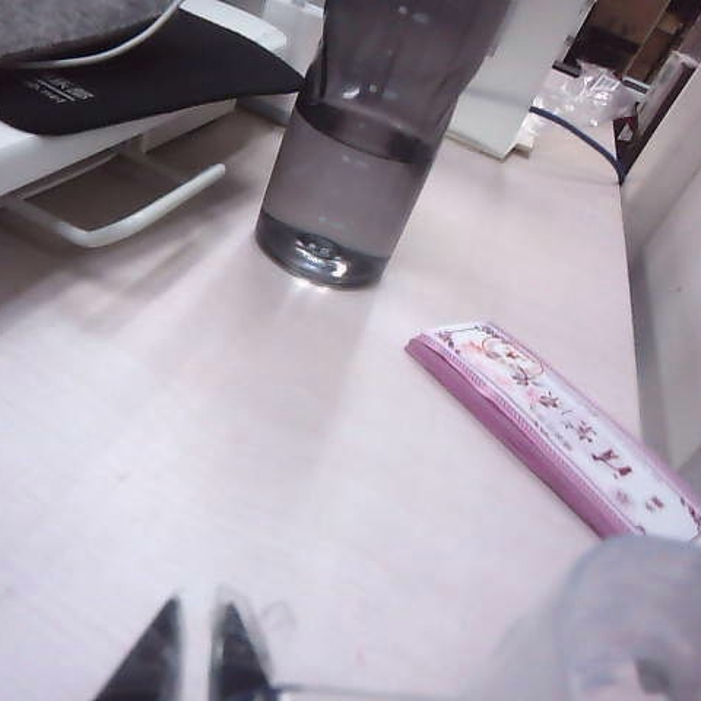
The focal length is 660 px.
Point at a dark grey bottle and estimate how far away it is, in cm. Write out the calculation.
Position in the image: (365, 148)
Endpoints: (295, 105), (437, 150)
Apparent size = √((437 − 295)² + (150 − 105)²) = 149 px
Actual size ≈ 6.6 cm
Depth = focal length × actual size ÷ apparent size = 660 × 6.6 ÷ 149 = 29.2 cm
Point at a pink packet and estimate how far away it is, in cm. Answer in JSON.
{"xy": [555, 433], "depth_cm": 26.4}
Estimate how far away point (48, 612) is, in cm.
16.2
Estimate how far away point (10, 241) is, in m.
0.28
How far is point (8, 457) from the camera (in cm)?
19.3
